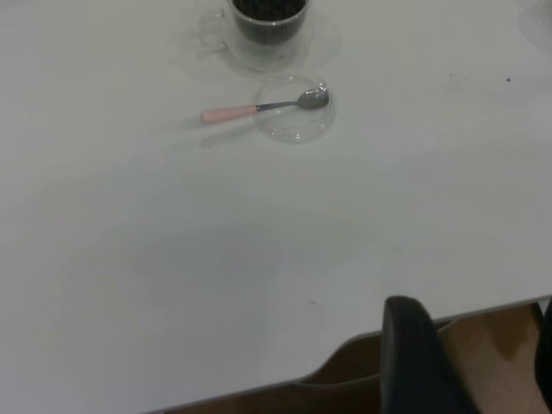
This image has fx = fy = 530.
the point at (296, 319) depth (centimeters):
46.8
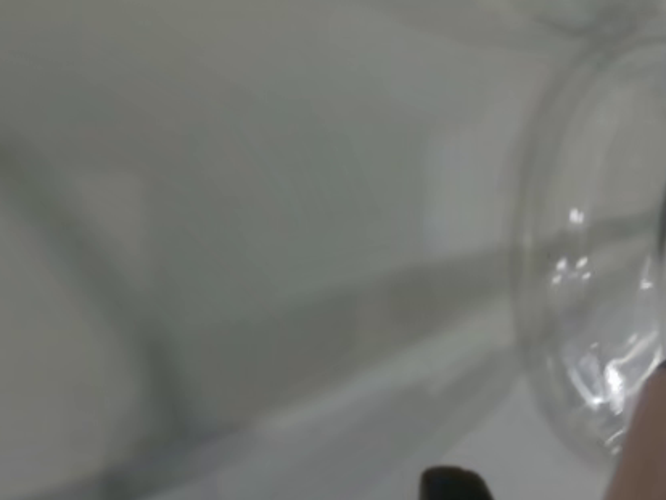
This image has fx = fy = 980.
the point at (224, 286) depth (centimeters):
14.4
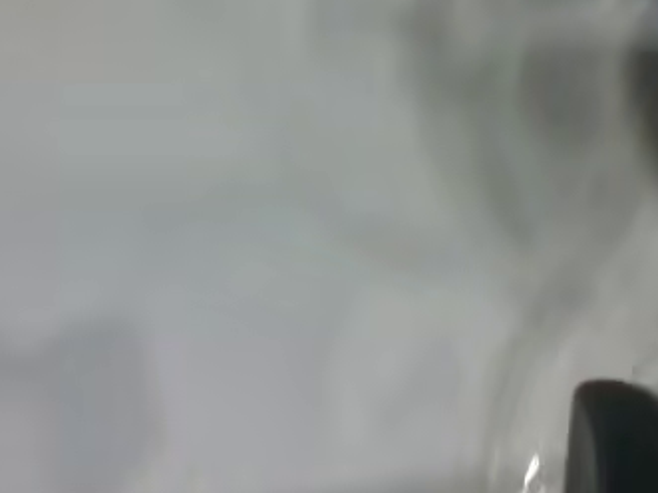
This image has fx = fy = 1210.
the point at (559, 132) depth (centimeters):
27.8
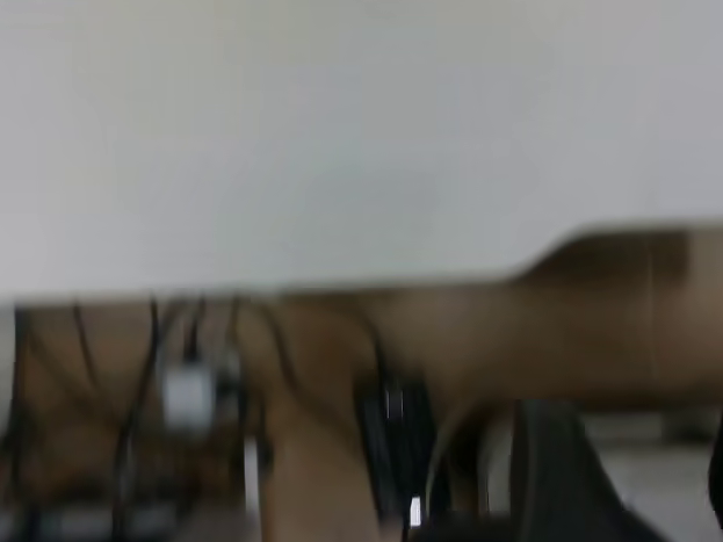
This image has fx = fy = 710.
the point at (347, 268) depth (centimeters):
42.6
